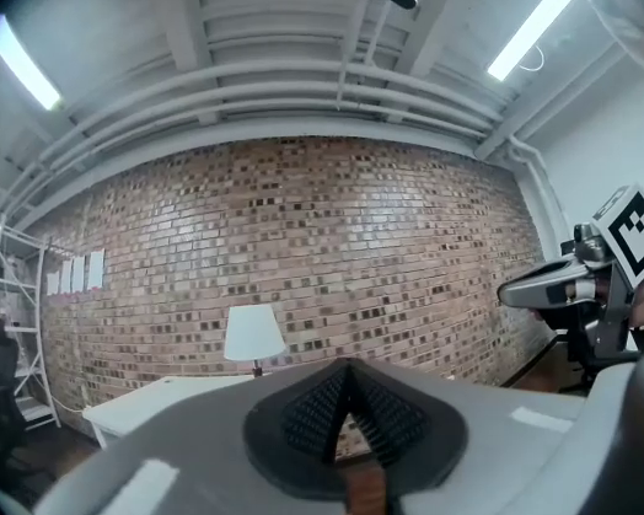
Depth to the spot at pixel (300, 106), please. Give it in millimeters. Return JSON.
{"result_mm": 1443}
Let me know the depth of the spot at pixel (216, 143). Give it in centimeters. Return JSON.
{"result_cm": 129.3}
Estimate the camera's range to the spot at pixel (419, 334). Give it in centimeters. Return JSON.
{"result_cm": 103.0}
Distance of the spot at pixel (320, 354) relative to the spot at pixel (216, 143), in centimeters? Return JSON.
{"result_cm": 171.7}
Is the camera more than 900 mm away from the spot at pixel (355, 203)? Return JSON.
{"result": true}
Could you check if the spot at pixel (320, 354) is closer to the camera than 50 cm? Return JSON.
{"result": false}
